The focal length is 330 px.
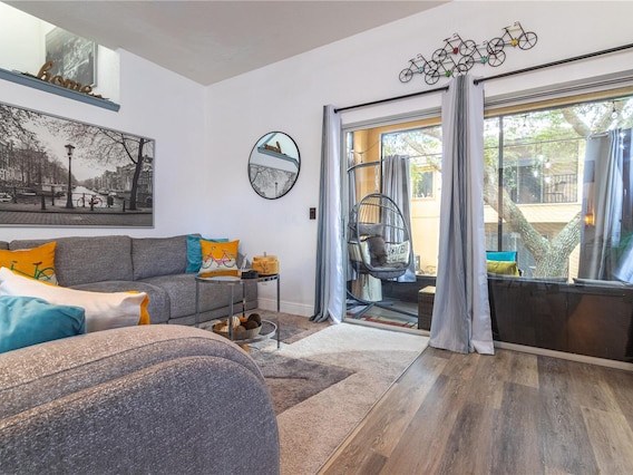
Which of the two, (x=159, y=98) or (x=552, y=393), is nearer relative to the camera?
(x=552, y=393)

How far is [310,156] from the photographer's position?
3.53m

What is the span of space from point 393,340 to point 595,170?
194 centimetres

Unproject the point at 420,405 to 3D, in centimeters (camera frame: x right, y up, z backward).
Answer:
(56, -90, -177)

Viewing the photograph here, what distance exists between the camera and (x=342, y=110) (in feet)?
10.7

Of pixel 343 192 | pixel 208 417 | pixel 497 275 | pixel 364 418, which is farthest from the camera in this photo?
pixel 343 192

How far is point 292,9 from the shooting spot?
9.17ft

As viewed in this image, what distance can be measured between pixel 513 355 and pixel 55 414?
2774 millimetres

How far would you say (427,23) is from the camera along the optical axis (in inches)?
111

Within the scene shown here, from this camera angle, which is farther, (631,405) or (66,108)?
(66,108)

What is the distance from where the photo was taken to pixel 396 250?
373 centimetres

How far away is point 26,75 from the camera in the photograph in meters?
2.77

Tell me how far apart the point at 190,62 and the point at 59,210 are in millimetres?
2049

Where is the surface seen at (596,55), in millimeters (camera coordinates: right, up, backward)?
(1876, 1219, -2192)

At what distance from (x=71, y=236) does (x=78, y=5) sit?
6.43 feet

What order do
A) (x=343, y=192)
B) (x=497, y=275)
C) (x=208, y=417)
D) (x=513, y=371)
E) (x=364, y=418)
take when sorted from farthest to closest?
(x=343, y=192)
(x=497, y=275)
(x=513, y=371)
(x=364, y=418)
(x=208, y=417)

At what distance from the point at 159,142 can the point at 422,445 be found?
383 centimetres

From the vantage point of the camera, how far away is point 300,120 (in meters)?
3.57

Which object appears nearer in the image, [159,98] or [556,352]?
[556,352]

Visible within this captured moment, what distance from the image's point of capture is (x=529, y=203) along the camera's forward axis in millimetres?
2534

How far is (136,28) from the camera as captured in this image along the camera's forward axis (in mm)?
3060

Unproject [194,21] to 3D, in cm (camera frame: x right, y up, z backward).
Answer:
(-109, 193, -296)

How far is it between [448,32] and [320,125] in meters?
1.38
